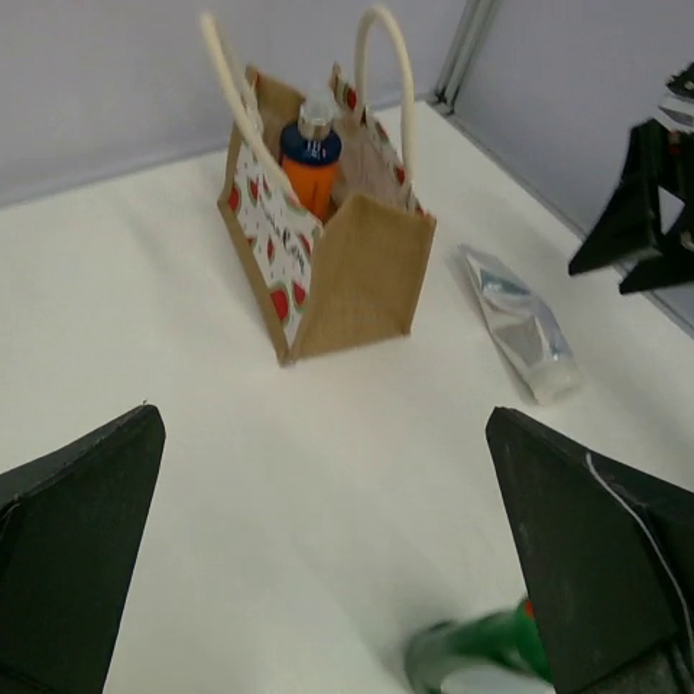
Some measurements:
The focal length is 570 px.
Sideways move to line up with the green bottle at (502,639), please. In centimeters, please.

Maybe 8.5 cm to the right.

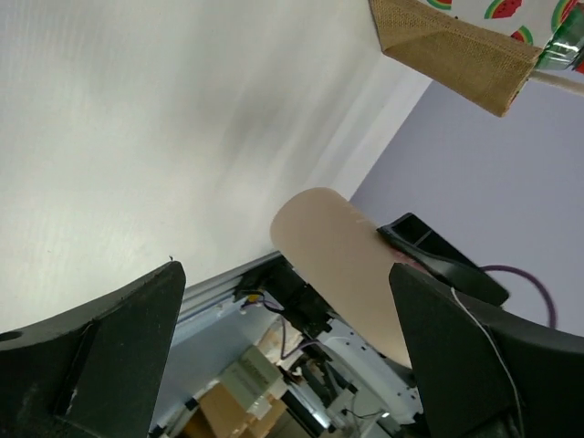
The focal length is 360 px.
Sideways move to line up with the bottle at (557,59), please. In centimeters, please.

Maybe 23.8 cm to the right.

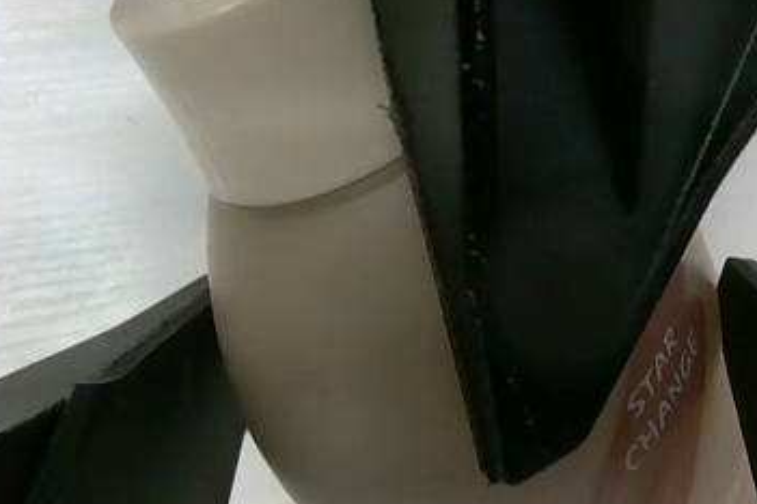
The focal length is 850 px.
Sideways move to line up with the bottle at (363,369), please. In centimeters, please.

Maybe 1.4 cm to the left.

